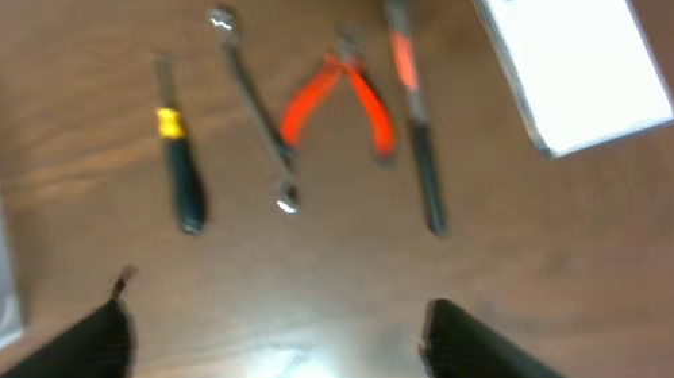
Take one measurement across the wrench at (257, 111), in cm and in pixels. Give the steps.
Physical span: about 17.2 cm
Edges: (219, 7), (295, 213)
Span in pixels = sqrt((295 - 219)^2 + (213 - 7)^2) = 220 px
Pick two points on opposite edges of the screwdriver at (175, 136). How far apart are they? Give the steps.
Physical span: about 15.0 cm
Edges: (158, 53), (196, 234)
Span in pixels = sqrt((196 - 158)^2 + (234 - 53)^2) = 185 px
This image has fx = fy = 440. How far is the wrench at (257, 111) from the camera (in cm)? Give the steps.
Depth = focal length * physical span / span in pixels = 440 * 17.2 / 220 = 34.4 cm
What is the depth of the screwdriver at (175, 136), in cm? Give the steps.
Depth = focal length * physical span / span in pixels = 440 * 15.0 / 185 = 35.7 cm
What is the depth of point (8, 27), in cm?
38.3
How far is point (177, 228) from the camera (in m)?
0.35
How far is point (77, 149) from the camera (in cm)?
36.8
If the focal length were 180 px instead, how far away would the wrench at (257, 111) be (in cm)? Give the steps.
Depth = focal length * physical span / span in pixels = 180 * 17.2 / 220 = 14.1 cm
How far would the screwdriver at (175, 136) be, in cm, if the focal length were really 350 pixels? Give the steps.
Depth = focal length * physical span / span in pixels = 350 * 15.0 / 185 = 28.4 cm
